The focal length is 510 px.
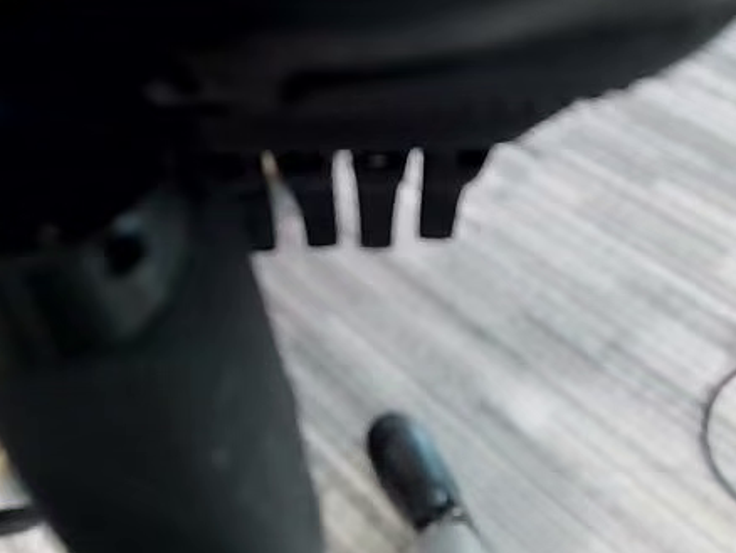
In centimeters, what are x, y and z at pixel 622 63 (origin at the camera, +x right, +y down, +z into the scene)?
(2.8, -2.4, 5.5)

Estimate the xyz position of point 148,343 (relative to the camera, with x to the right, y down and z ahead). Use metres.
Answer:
(-0.028, 0.008, 0.064)

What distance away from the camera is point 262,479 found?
0.279ft

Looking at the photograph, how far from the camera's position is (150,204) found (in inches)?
2.36

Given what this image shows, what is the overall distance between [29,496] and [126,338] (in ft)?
0.12

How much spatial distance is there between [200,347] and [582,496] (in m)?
0.53

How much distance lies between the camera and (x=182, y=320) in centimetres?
6.7

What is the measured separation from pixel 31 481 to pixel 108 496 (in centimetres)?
1.1

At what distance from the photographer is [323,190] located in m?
0.11

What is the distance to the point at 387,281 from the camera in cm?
59.3

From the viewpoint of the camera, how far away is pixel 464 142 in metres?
0.07

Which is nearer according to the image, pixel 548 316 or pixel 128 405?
pixel 128 405

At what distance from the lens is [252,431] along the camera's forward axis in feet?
0.27

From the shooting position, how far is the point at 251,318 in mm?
78

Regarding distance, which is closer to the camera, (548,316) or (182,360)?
(182,360)

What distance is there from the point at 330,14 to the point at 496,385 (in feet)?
1.74

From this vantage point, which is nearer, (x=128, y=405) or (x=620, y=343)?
(x=128, y=405)

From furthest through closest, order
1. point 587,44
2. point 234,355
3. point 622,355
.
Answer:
point 622,355
point 234,355
point 587,44

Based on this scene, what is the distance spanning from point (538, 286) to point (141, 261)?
1.784 ft

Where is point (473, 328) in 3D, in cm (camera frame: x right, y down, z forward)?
(11.6, 5.6, 56.0)

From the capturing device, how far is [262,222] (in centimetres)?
8.2

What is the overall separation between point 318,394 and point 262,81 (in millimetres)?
543

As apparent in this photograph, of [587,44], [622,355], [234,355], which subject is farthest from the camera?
[622,355]
